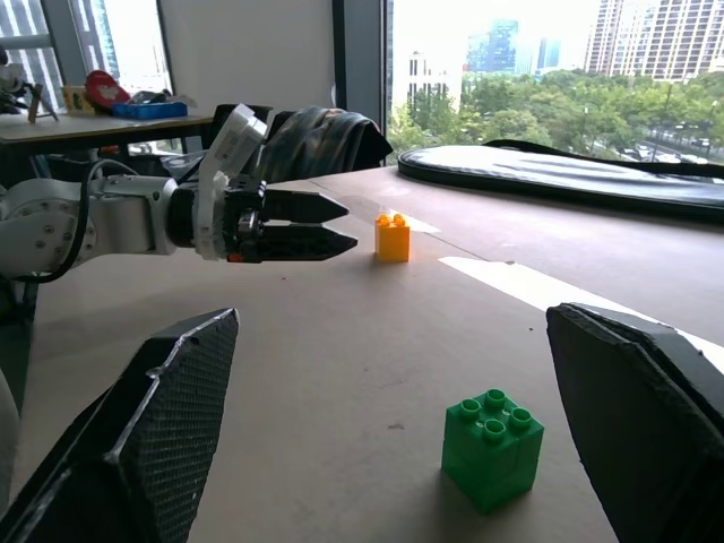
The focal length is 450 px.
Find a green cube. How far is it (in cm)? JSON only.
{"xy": [491, 448], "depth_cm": 18.4}
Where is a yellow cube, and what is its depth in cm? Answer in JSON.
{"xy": [393, 238], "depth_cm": 44.2}
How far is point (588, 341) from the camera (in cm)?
8.2
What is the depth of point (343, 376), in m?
0.290
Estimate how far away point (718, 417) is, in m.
0.059
